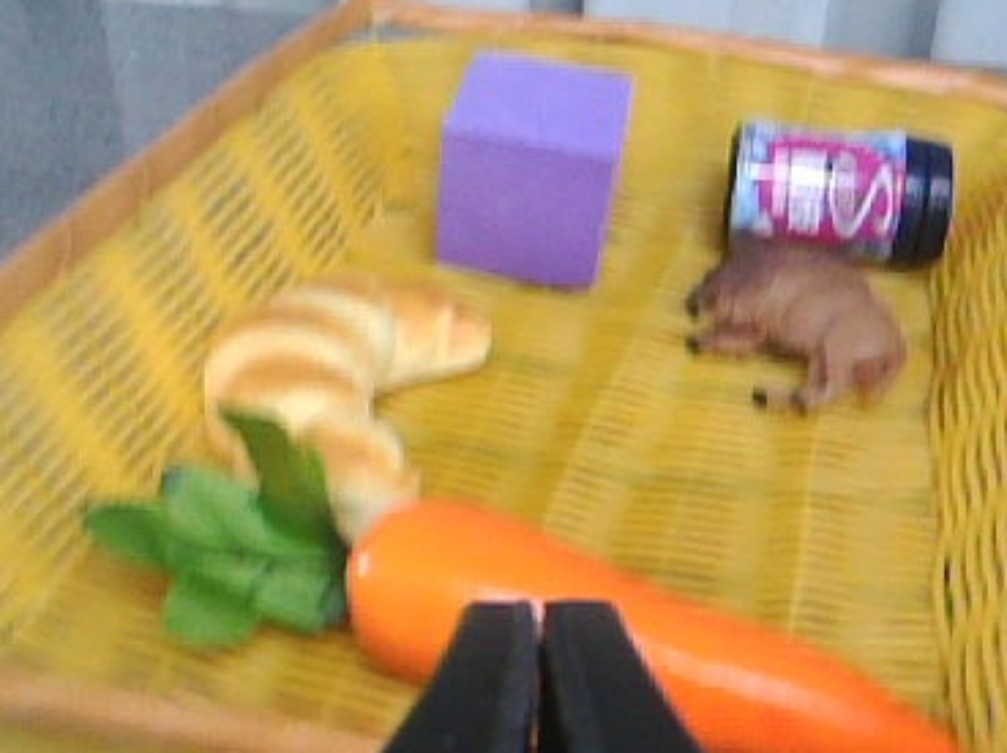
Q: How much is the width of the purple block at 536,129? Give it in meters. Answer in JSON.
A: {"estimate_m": 0.059}
